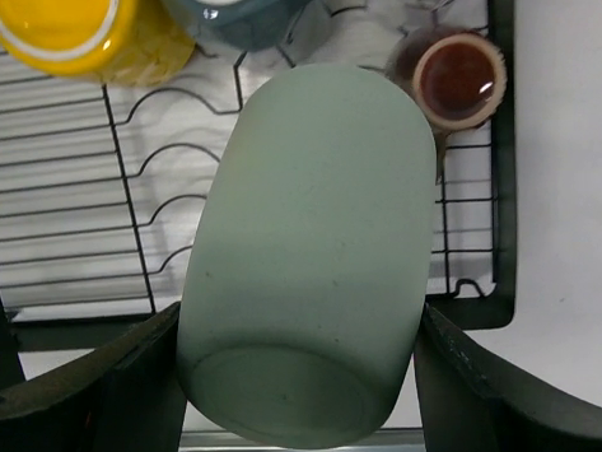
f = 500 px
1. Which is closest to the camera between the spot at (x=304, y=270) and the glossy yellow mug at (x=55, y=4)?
The spot at (x=304, y=270).
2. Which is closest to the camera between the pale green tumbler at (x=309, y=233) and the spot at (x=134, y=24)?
The pale green tumbler at (x=309, y=233).
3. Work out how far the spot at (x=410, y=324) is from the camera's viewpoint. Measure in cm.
11.5 cm.
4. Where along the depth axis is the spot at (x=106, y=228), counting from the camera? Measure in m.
0.379 m.
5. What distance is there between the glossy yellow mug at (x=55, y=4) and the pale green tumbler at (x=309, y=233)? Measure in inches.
8.0 in.
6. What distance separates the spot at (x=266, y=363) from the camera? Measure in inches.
4.2 in.
